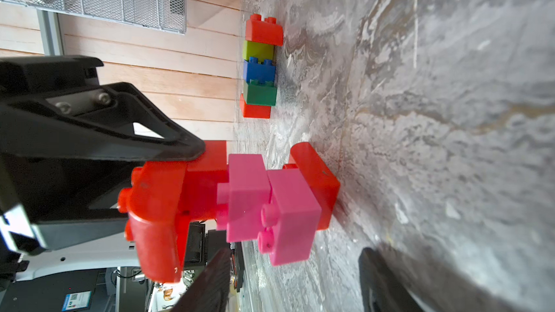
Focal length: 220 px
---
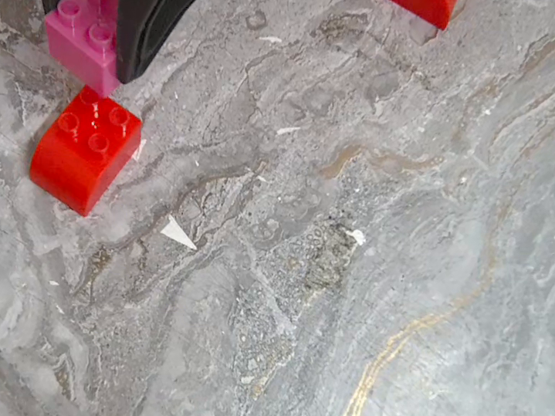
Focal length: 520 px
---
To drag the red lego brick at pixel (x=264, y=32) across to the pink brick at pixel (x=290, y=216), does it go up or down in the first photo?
Down.

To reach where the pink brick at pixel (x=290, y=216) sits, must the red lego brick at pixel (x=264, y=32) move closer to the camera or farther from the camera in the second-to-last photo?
Closer.

